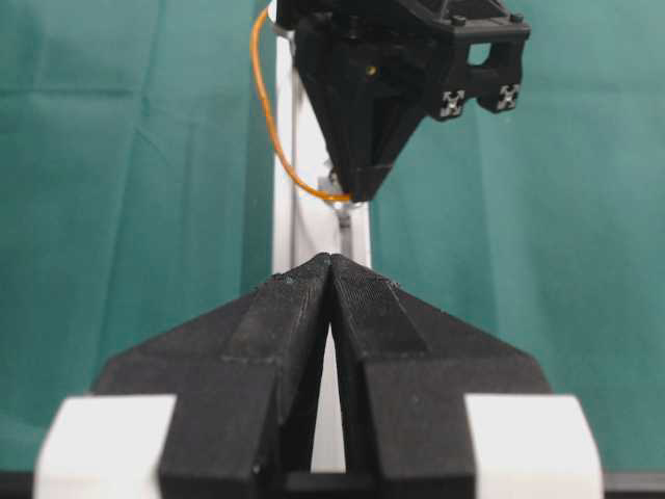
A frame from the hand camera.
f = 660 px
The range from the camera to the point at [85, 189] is 0.46 m.
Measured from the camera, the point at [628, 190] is 0.46 m away.
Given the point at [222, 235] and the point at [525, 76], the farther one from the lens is the point at [525, 76].
